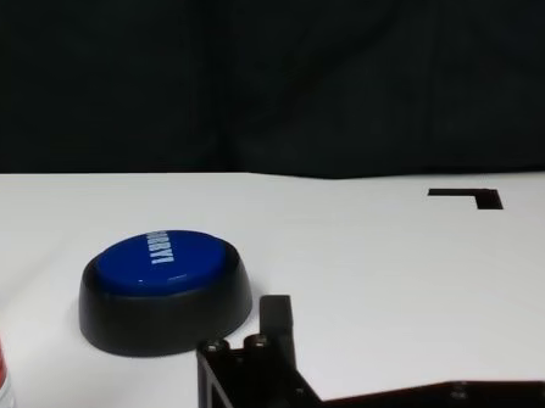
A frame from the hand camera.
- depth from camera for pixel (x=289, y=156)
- About 58.0 cm from the camera.
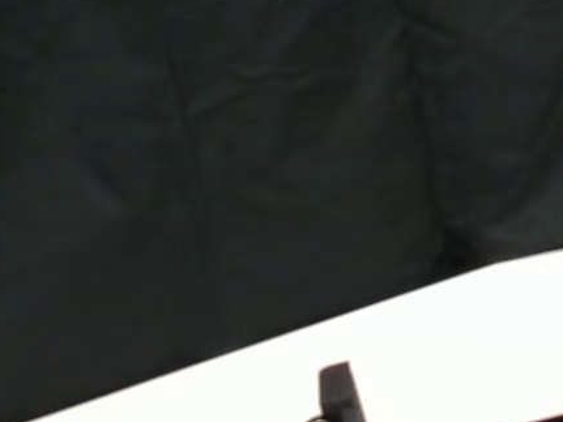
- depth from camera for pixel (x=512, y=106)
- About 55.1 cm from the camera.
